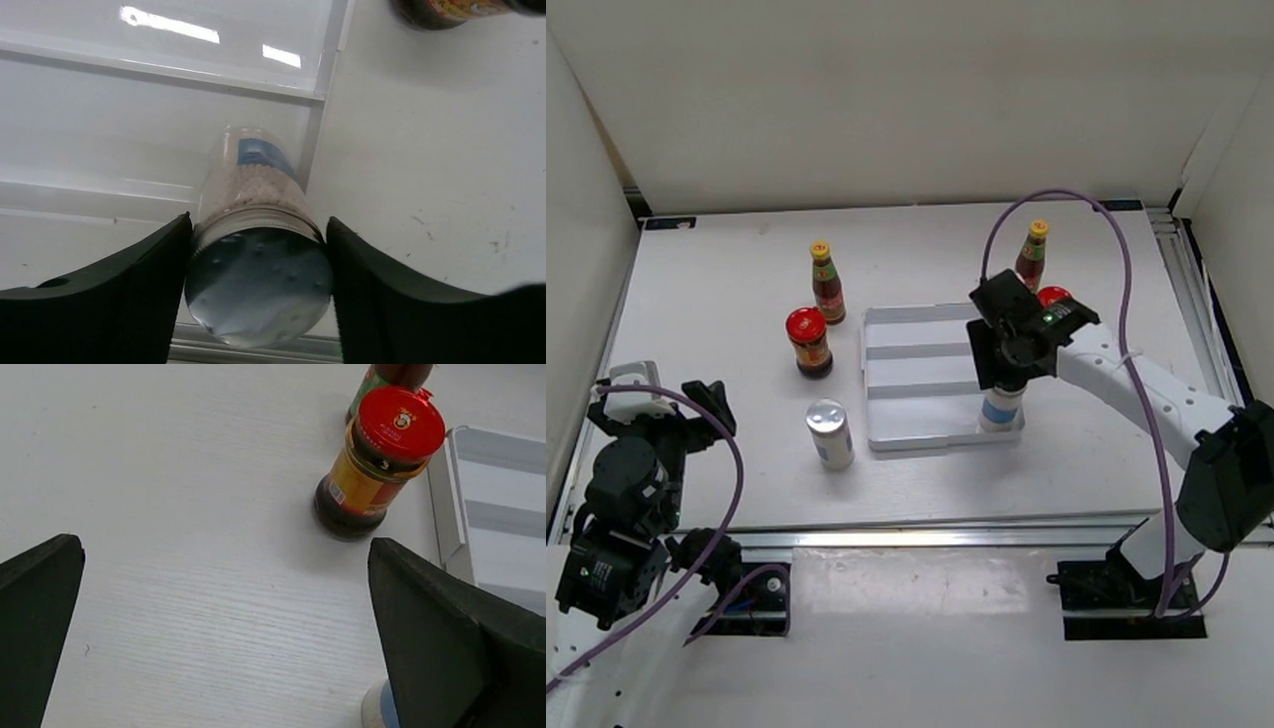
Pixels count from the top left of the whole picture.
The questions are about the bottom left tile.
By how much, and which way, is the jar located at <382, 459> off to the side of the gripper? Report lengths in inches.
4.1 right
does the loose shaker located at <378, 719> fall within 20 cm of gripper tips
No.
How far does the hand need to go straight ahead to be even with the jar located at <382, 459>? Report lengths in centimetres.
16.8
